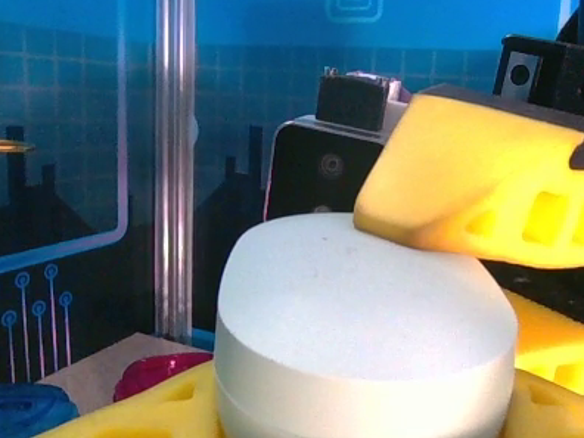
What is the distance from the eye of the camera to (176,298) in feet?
2.839

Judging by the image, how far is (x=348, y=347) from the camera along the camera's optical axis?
70mm

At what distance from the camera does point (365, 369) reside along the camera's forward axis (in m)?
0.067

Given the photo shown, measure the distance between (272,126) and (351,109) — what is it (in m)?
0.589

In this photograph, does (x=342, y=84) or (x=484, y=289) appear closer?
(x=484, y=289)

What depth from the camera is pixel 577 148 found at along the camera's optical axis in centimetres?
9.1

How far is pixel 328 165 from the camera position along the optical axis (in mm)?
190

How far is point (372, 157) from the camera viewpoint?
0.599ft

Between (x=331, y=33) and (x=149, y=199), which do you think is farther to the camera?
(x=149, y=199)

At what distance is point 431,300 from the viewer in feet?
0.260

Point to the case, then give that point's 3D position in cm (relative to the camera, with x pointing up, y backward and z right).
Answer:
(354, 385), at (-1.9, -6.5, 0.7)

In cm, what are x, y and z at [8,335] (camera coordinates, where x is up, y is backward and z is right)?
(-12.7, -66.8, -30.9)

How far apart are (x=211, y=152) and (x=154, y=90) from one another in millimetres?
114

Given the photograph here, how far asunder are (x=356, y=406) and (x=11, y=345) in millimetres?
694

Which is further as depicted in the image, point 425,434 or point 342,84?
point 342,84

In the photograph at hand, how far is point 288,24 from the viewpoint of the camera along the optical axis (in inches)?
28.79

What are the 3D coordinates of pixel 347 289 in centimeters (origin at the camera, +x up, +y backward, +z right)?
(-1.0, -8.1, 0.8)

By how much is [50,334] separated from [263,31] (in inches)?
17.89
